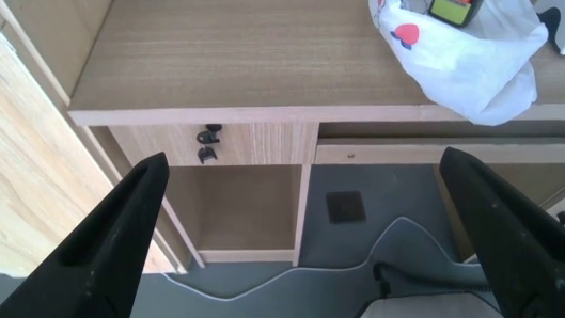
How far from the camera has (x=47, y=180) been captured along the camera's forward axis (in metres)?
0.558

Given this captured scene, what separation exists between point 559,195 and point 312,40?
590mm

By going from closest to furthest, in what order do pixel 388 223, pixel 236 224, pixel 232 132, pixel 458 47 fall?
pixel 458 47
pixel 232 132
pixel 236 224
pixel 388 223

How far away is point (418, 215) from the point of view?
1.140 m

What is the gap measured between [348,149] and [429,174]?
2.649ft

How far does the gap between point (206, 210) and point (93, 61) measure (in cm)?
59.6

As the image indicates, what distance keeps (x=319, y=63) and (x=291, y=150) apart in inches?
5.26

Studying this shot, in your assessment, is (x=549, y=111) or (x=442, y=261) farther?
(x=442, y=261)

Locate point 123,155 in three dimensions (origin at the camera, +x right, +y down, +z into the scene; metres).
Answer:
(-0.259, -0.005, 0.568)

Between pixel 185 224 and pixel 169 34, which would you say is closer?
pixel 169 34

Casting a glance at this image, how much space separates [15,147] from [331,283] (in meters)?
0.825

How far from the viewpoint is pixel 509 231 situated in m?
0.093

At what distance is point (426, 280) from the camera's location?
1.016 meters

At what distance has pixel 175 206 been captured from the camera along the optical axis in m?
0.741

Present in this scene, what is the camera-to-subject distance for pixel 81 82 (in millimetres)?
457

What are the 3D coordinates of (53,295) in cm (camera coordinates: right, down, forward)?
(-4.8, 2.9, 7.1)

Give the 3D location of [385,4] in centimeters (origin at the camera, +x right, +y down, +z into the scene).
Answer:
(11.1, -16.6, 39.4)

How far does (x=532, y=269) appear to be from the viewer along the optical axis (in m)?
0.084

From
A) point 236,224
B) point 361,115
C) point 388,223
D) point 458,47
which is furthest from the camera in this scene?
point 388,223

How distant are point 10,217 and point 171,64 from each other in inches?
19.19

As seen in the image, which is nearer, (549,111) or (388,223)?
(549,111)

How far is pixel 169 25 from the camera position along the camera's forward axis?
1.743ft

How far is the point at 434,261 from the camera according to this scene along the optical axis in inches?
41.36
